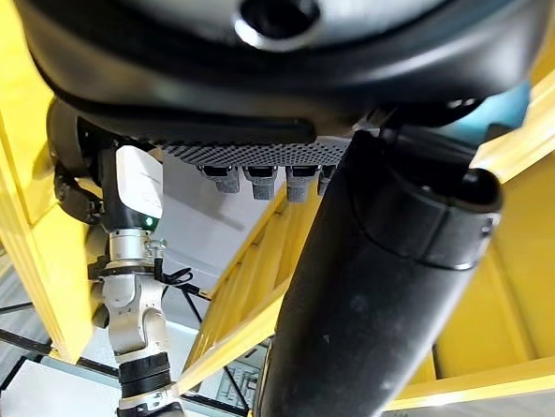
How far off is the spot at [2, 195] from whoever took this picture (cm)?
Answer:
34.5cm.
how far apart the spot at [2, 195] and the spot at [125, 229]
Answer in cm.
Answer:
About 14.6cm apart.
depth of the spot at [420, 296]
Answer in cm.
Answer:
Somewhere near 5.9cm.
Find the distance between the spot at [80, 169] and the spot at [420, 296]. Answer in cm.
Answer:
I get 39.8cm.
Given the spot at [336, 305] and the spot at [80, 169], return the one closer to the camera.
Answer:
The spot at [336, 305] is the nearer one.
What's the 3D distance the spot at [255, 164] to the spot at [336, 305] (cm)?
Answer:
Around 5.1cm.
